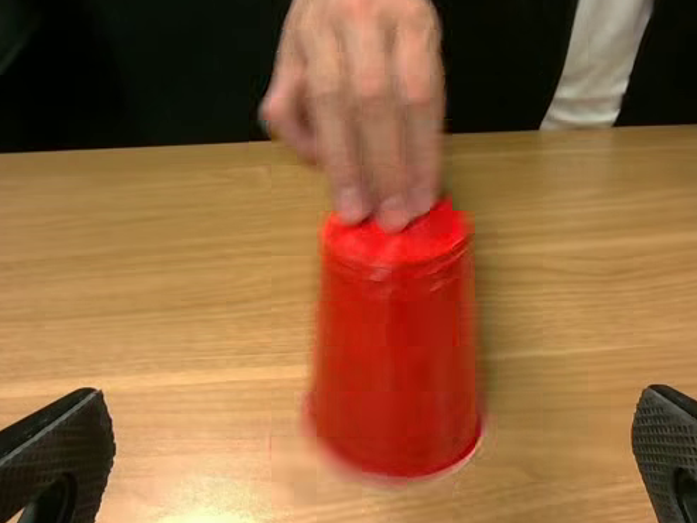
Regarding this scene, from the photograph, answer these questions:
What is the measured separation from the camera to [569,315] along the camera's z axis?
352mm

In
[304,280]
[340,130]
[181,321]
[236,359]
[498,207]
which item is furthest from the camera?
[498,207]

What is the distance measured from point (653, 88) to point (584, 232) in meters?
0.321

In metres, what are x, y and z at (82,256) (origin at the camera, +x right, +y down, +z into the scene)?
(-0.202, -0.004, 0.425)

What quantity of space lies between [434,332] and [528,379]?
0.373 feet

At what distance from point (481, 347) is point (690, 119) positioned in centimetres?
52.6

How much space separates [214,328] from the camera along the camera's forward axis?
1.155 ft

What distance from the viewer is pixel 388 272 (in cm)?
21.0

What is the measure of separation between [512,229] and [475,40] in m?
0.274

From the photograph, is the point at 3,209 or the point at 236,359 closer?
the point at 236,359

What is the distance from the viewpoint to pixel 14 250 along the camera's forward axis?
0.433 m

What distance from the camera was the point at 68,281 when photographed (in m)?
0.397

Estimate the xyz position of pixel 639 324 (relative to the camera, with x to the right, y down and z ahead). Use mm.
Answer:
(183, 40, 343)

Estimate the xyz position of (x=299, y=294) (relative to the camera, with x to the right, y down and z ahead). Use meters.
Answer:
(-0.033, 0.022, 0.379)

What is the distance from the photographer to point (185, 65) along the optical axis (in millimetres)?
649

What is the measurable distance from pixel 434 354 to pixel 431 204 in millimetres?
63

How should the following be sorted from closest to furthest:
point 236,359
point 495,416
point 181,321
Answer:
point 495,416, point 236,359, point 181,321

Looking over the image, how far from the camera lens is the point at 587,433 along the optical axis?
0.909 feet

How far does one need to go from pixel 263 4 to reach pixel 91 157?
25.2cm

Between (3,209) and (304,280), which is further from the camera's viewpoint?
(3,209)

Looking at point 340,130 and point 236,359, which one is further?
point 236,359

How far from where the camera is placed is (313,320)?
1.168 ft

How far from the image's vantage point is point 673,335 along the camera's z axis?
1.093ft
